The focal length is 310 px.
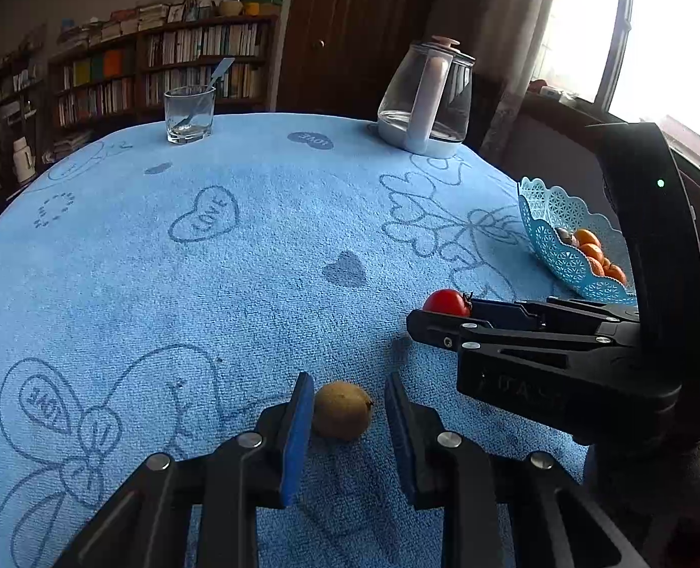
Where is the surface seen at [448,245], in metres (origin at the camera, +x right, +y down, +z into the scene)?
(0.087, -0.034, 0.264)

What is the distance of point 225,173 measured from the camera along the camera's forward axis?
29.0 centimetres

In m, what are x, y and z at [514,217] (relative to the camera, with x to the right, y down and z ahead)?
(0.212, -0.088, 0.353)

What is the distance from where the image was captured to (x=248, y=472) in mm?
63

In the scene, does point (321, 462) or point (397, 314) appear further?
point (397, 314)

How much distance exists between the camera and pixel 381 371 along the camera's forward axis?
0.159 metres

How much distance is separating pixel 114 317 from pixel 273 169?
0.738ft

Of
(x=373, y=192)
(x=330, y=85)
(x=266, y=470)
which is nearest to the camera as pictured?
(x=266, y=470)

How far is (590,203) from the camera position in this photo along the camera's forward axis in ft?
2.369

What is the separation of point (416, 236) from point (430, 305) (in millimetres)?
99

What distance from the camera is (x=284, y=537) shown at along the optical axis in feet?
0.291

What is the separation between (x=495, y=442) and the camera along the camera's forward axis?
134 mm

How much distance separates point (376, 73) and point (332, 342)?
6.605 feet

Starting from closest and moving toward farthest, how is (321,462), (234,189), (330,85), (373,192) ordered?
(321,462) < (234,189) < (373,192) < (330,85)

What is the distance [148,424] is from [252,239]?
0.150 metres

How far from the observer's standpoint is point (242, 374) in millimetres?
143

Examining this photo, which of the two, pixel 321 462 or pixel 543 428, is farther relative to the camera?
pixel 543 428

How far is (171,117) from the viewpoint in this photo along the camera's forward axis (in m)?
0.333

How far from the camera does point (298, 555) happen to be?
8.4cm

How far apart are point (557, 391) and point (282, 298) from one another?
0.153 meters

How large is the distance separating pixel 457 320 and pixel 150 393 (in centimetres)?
15.7

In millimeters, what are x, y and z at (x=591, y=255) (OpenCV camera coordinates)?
(275, -38, 273)

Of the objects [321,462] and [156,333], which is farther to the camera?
[156,333]
